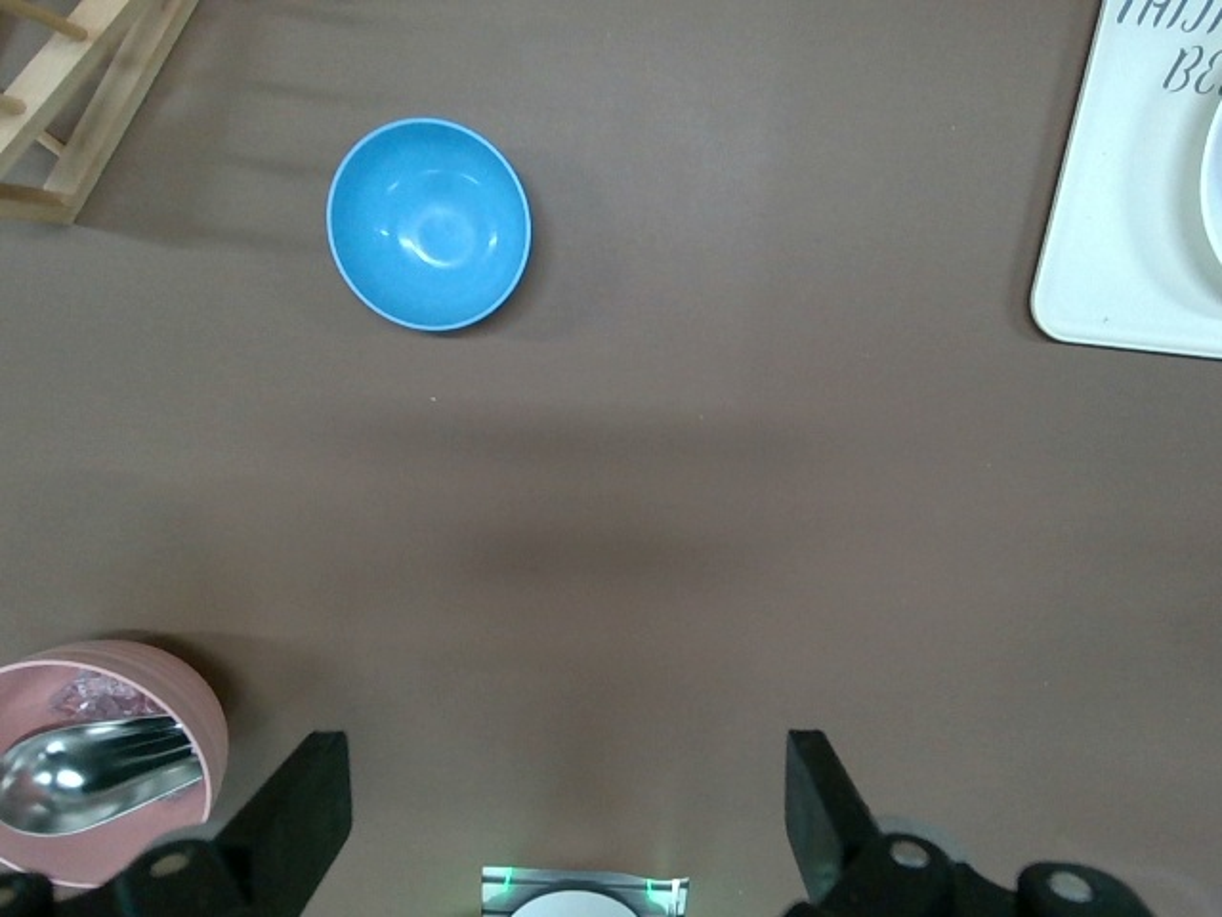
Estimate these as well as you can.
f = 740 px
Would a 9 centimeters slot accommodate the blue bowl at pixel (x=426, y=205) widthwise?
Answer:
No
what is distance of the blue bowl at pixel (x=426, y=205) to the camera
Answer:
51.5 centimeters
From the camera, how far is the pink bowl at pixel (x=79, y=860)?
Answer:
57.3 centimeters
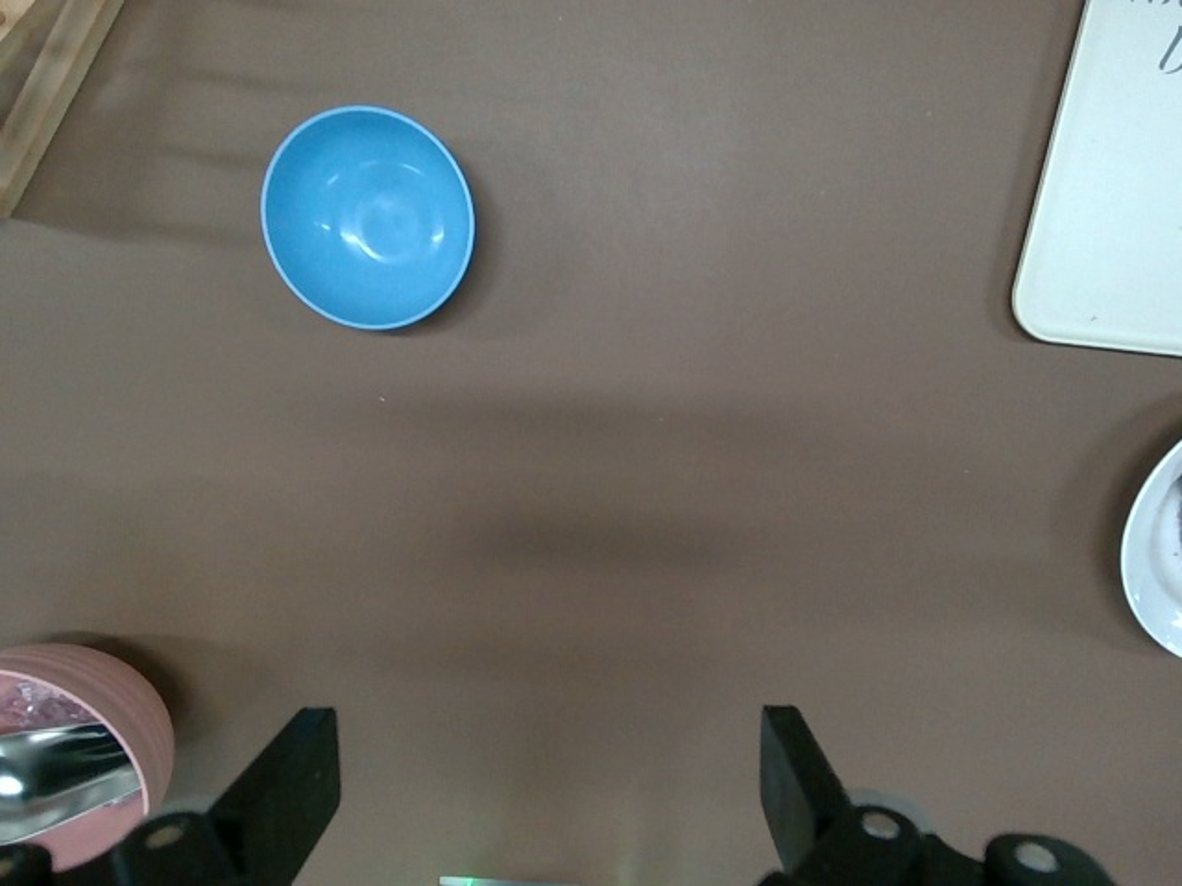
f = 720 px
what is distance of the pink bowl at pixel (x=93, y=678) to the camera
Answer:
51.6 centimeters
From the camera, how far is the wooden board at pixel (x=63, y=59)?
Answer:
45.7 centimeters
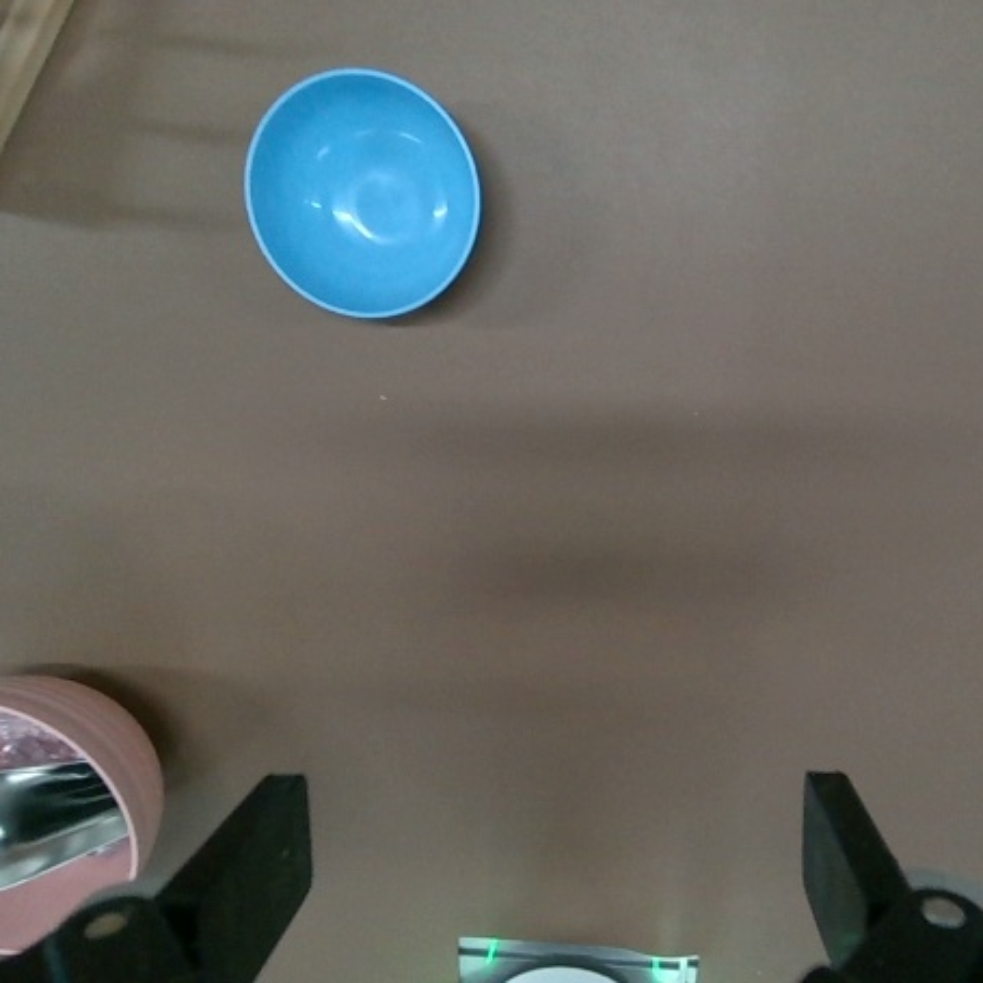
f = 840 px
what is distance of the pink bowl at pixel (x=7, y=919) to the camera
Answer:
58.0 centimeters
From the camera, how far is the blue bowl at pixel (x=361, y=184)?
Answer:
50.3 centimeters
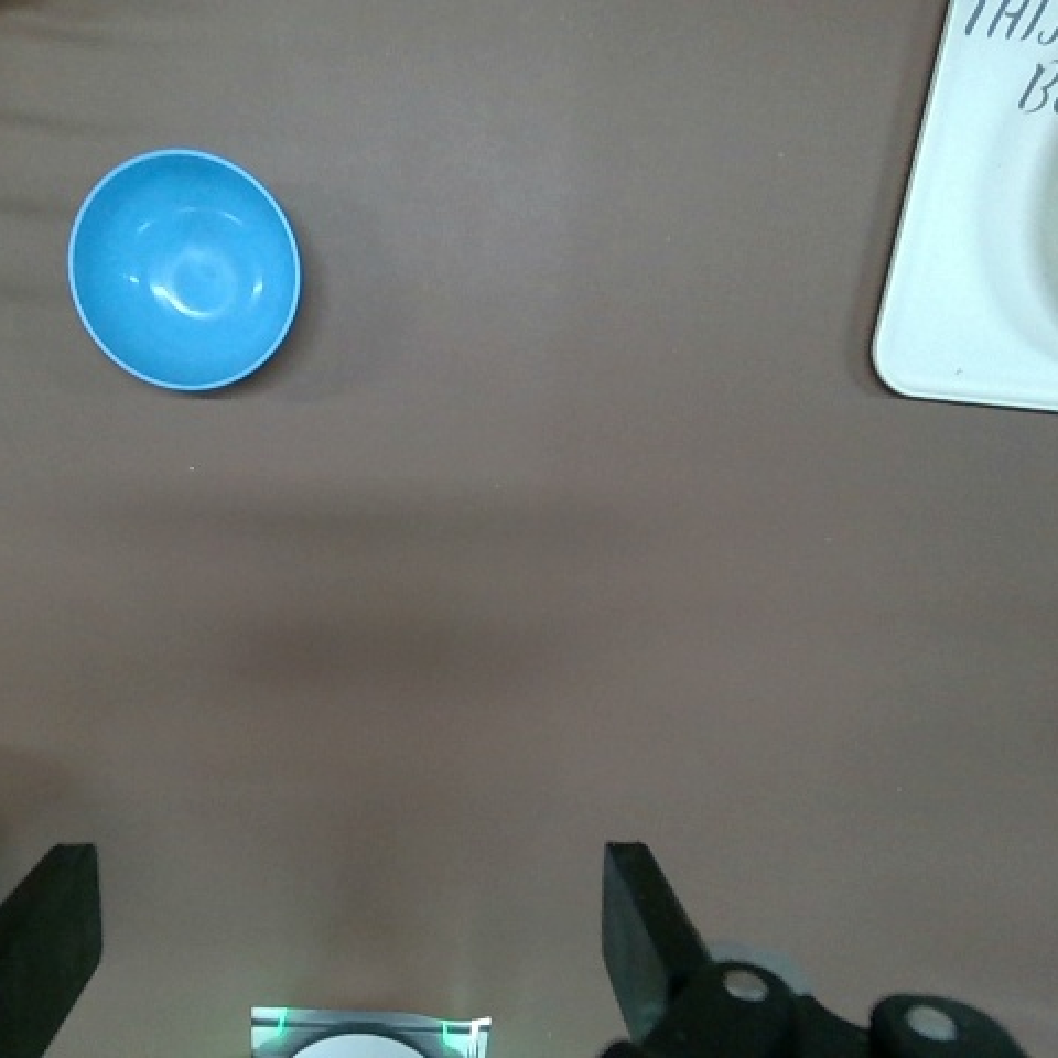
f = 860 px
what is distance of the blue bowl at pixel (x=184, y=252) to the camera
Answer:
52.4 centimeters
